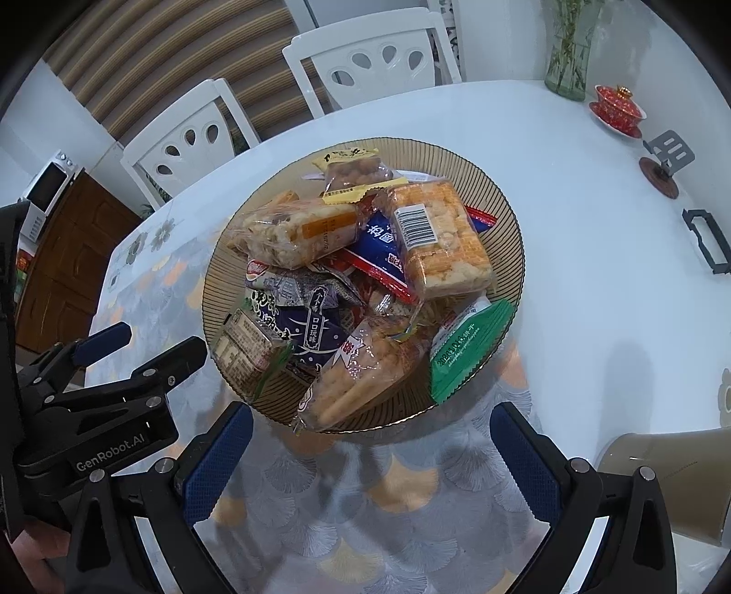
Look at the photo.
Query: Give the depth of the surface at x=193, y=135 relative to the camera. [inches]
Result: ~20 inches
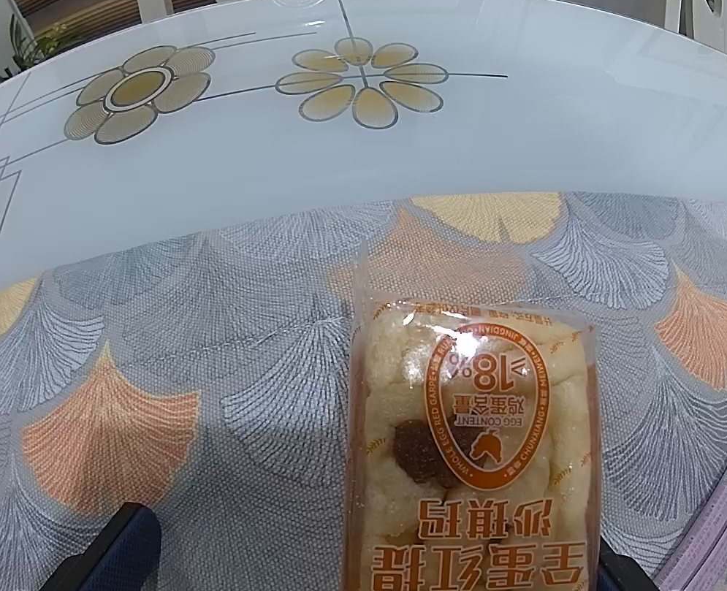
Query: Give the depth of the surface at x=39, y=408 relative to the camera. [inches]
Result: ~4 inches
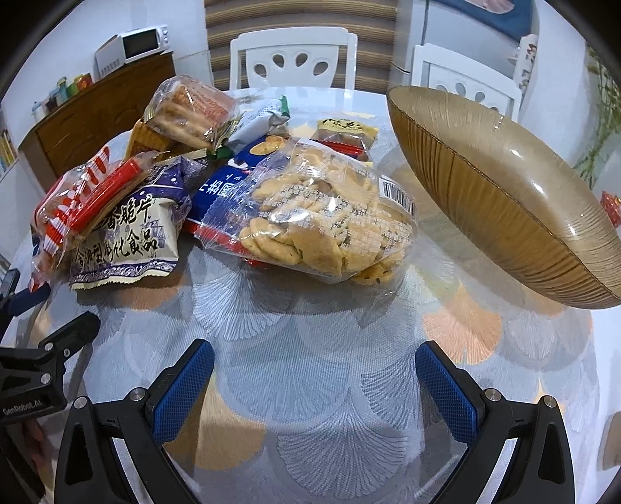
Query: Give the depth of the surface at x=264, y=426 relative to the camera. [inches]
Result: ~6 inches
